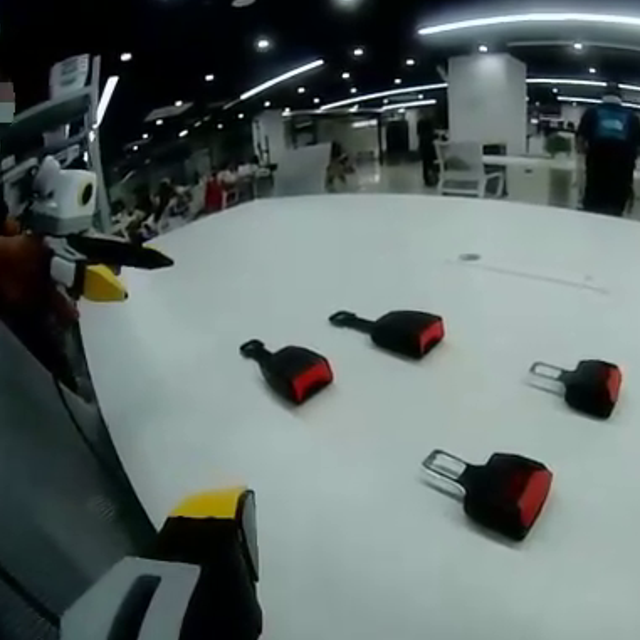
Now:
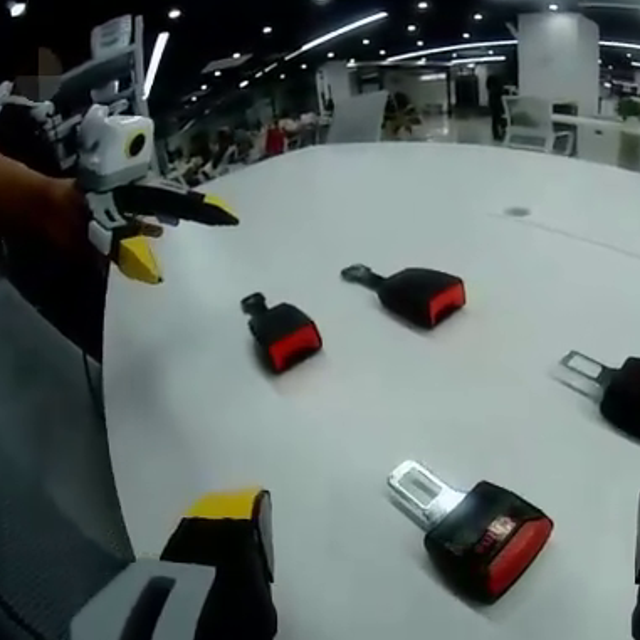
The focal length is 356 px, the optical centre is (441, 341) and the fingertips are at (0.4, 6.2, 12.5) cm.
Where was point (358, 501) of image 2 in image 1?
[398, 488]
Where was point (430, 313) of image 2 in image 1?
[420, 344]
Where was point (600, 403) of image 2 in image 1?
[564, 396]
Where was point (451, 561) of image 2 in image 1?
[485, 511]
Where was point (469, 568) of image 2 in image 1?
[502, 511]
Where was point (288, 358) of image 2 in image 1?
[307, 390]
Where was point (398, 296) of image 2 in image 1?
[389, 333]
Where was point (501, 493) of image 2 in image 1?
[511, 457]
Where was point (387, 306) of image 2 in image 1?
[378, 343]
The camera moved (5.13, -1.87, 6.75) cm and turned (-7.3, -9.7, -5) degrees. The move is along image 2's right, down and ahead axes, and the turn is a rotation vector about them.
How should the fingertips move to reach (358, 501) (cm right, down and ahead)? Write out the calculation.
Same point in image 1: (398, 488)
Lens distortion: significant, but it mostly cancels in the depth
Corrected for the turn = (398, 488) rotated by (7.3, 9.7, 5) degrees = (449, 435)
Parallax in x = 449 - 358 = 91 px
Pixels from centre = 449 - 441 = 8 px
Depth = (focal length * move right - pixels from centre * move ahead) / parallax = (356 * 5.13 - 8 * 6.75) / 91 = (1826.28 - 54) / 91 = 1772.28 / 91 = 19.5 cm
Right of the camera ~ -5.0 cm
Down from the camera ~ 9.7 cm
Offset = (right, down, depth) - fingertips = (-5.0, 9.7, 19.5) - (0.4, 6.2, 12.5) = (-5.4, 3.5, 7.0) cm
Would the fingertips close on that exact spot? no
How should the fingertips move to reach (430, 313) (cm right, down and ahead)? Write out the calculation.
Same point in image 1: (420, 344)
Lens distortion: small
Corrected for the turn = (420, 344) rotated by (7.3, 9.7, 5) degrees = (482, 299)
Parallax in x = 482 - 430 = 52 px
Pixels from centre = 482 - 441 = 41 px
Depth = (focal length * move right - pixels from centre * move ahead) / parallax = (356 * 5.13 - 41 * 6.75) / 52 = (1826.28 - 276.75) / 52 = 1549.53 / 52 = 29.8 cm
Right of the camera = (x - centre x) * depth / focal length = (430 - 441) * 29.8 / 356 = -0.9 cm
Down from the camera = (y - centre y) * depth / focal length = (313 - 341) * 29.8 / 356 = -2.3 cm
Offset = (right, down, depth) - fingertips = (-0.9, -2.3, 29.8) - (0.4, 6.2, 12.5) = (-1.3, -8.5, 17.3) cm
Would the fingertips close on that exact spot? no
